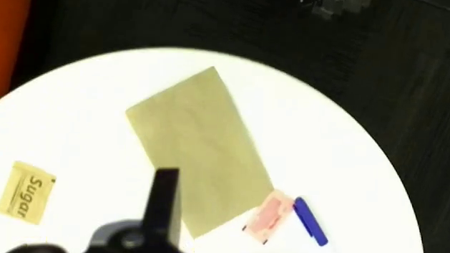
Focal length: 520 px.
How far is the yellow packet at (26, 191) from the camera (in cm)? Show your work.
Physical size ≈ 5.9 cm
Opposite edges: (17, 218), (36, 168)
Apparent size = √((36 - 17)² + (218 - 168)²) = 53 px
Distance = focal length × physical size / apparent size = 520 × 5.9 / 53 = 57.9 cm
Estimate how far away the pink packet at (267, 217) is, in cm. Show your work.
Physical size ≈ 6.0 cm
Opposite edges: (252, 237), (286, 195)
Apparent size = √((286 - 252)² + (237 - 195)²) = 54 px
Distance = focal length × physical size / apparent size = 520 × 6.0 / 54 = 57.8 cm
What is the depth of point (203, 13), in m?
1.269
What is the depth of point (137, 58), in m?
0.547
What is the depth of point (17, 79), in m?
1.269
